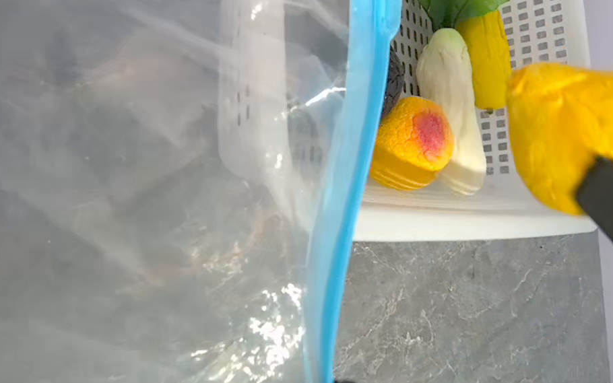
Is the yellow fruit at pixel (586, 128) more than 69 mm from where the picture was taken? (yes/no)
yes
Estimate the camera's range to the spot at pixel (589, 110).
It's roughly 147 mm from the lens.
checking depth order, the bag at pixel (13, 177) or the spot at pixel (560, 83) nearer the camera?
The nearer one is the spot at pixel (560, 83).
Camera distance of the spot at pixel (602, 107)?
It's roughly 147 mm from the lens.
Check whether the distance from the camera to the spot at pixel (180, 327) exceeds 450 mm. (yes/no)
no
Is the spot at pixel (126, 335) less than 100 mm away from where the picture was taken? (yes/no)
no
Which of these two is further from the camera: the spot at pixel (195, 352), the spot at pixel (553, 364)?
The spot at pixel (553, 364).
